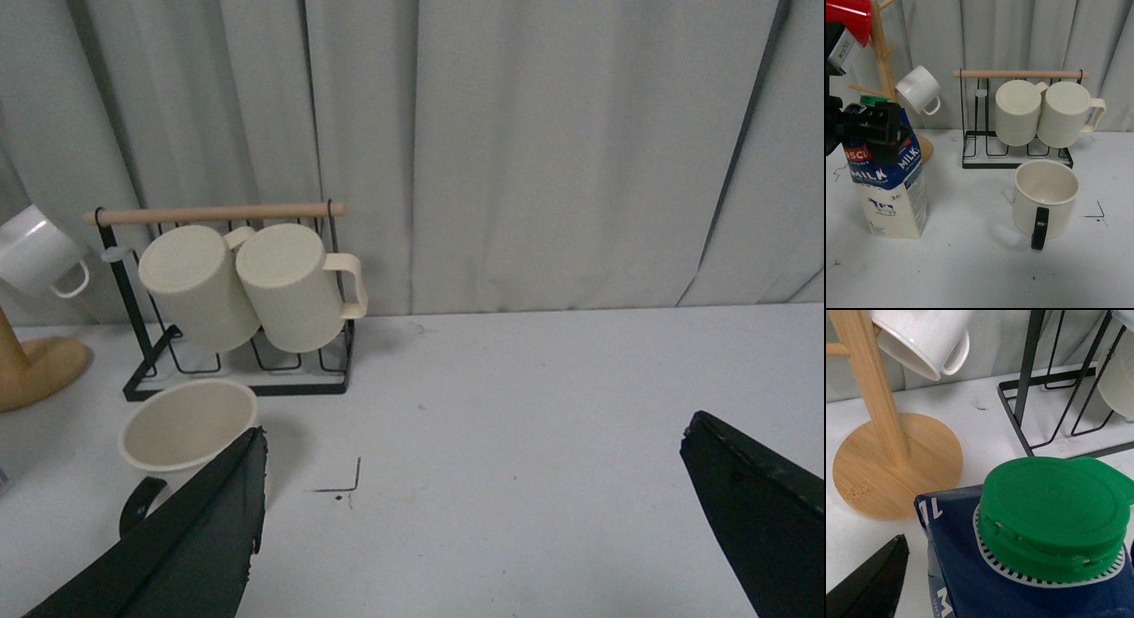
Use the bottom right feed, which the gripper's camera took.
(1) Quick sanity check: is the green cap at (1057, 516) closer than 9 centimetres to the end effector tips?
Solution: yes
